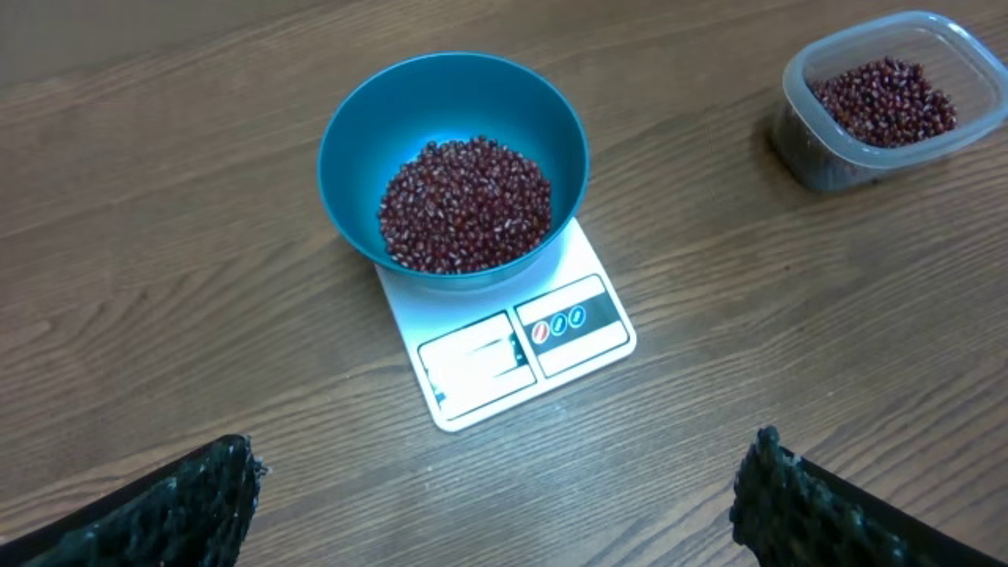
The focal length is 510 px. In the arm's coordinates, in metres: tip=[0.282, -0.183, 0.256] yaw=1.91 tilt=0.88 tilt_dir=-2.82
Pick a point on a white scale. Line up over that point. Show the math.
White scale: at (506, 339)
Where the gripper would land: (494, 501)
Error right in the picture ≈ 0.006 m
Error up in the picture ≈ 0.104 m
Picture right, in the arm's axes = (cos(yaw), sin(yaw)) = (cos(1.91), sin(1.91)) = (-0.333, 0.943)
Picture up, in the arm's axes = (-sin(yaw), cos(yaw)) = (-0.943, -0.333)
Move = error right × picture right + error up × picture up = 0.006 × (-0.333, 0.943) + 0.104 × (-0.943, -0.333) = (-0.100, -0.029) m
Target = tip + move = (0.282, -0.183) + (-0.100, -0.029) = (0.182, -0.212) m
Length of the move = √((-0.100)² + (-0.029)²) = 0.104 m
Lined up before the move (within 0.02 m)? 0.104 ≥ 0.02, so no
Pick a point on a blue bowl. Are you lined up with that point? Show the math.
Blue bowl: at (443, 96)
Where the gripper would land: (494, 501)
Error right in the picture ≈ -0.042 m
Error up in the picture ≈ 0.266 m
Picture right, in the arm's axes = (cos(yaw), sin(yaw)) = (cos(1.91), sin(1.91)) = (-0.333, 0.943)
Picture up, in the arm's axes = (-sin(yaw), cos(yaw)) = (-0.943, -0.333)
Move = error right × picture right + error up × picture up = -0.042 × (-0.333, 0.943) + 0.266 × (-0.943, -0.333) = (-0.237, -0.128) m
Target = tip + move = (0.282, -0.183) + (-0.237, -0.128) = (0.045, -0.311) m
Length of the move = √((-0.237)² + (-0.128)²) = 0.269 m
Lined up (within 0.02 m)? 0.269 ≥ 0.02, so no
